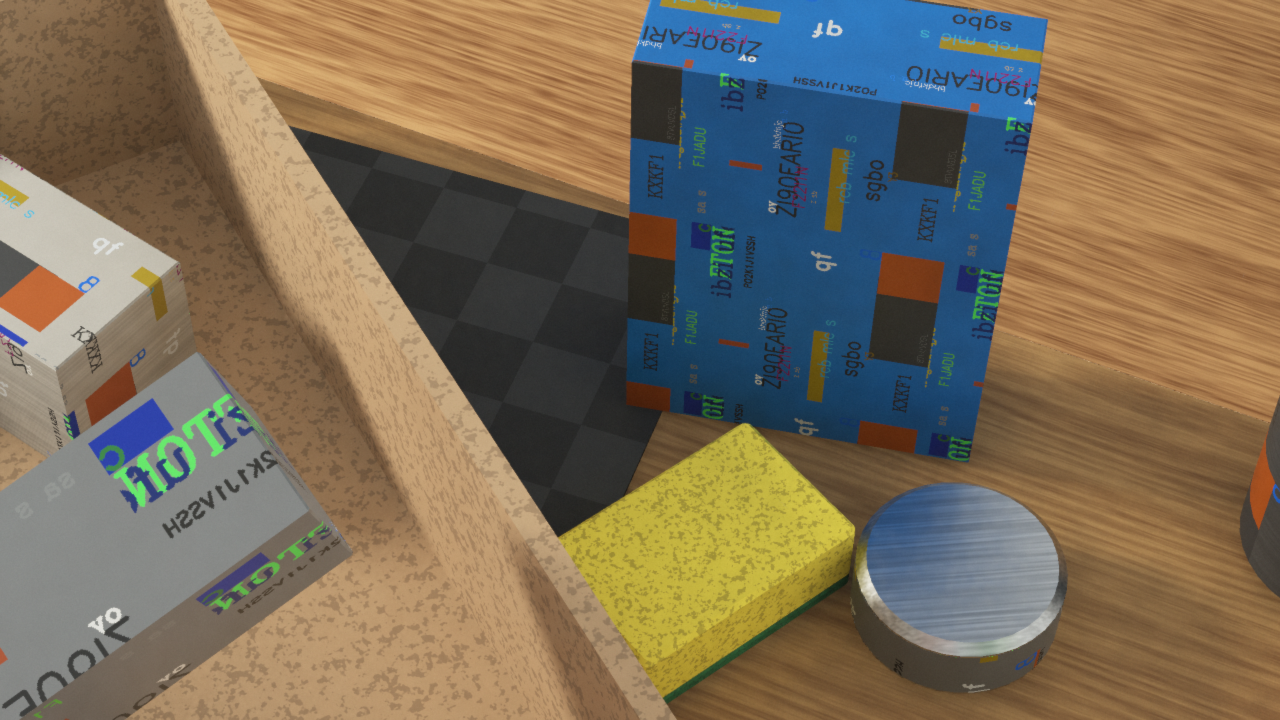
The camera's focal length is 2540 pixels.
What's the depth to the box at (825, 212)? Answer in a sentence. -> The camera sees the box at (825, 212) at a depth of 986 mm.
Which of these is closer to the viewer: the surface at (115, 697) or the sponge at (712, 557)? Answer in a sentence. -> Of the two, the surface at (115, 697) and the sponge at (712, 557), the one nearest the camera is the surface at (115, 697).
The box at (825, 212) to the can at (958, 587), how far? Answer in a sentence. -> The Euclidean distance from the box at (825, 212) to the can at (958, 587) measures 158 mm.
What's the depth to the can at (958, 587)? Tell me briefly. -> The depth of the can at (958, 587) is 1006 mm.
